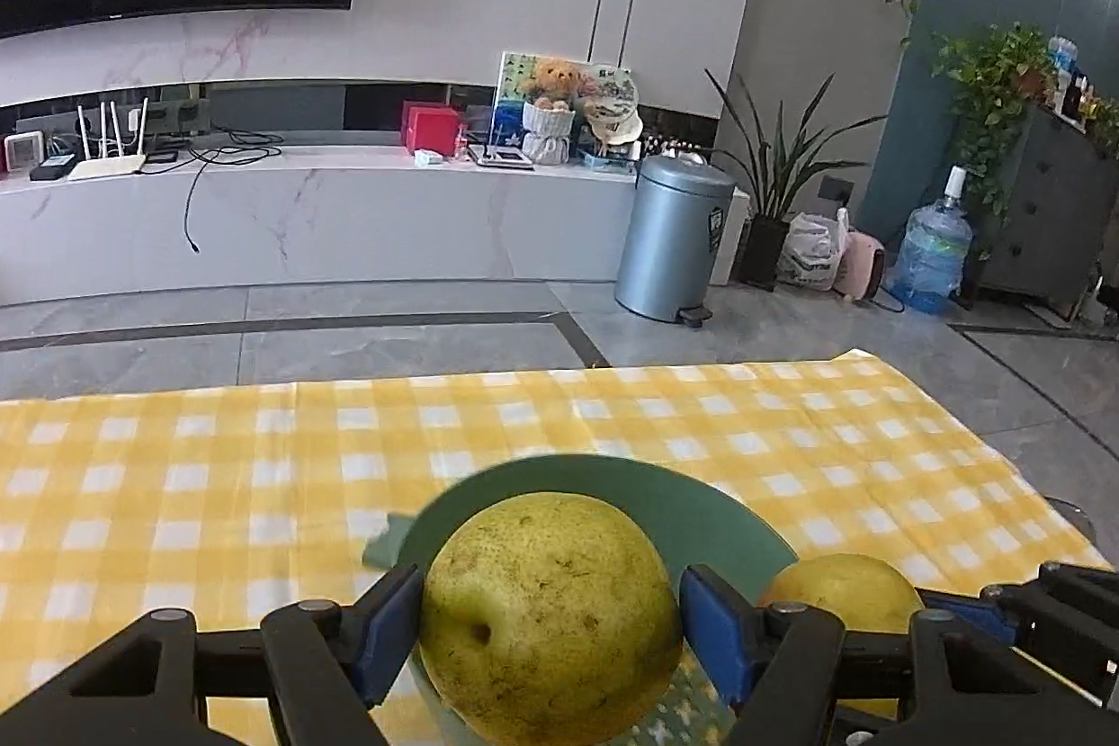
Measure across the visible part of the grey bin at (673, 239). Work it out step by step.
Real span ≈ 24.3 cm
Edges: (627, 228), (720, 246)
Span in pixels = sqrt((720 - 627)^2 + (246 - 228)^2) = 95 px
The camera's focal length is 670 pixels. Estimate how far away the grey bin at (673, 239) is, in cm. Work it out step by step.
Depth = focal length * real span / span in pixels = 670 * 24.3 / 95 = 171.4 cm
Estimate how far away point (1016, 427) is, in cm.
164.8
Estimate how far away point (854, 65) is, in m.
2.000
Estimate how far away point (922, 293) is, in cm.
228.8
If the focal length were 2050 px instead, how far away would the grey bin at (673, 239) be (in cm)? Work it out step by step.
Depth = focal length * real span / span in pixels = 2050 * 24.3 / 95 = 524.4 cm
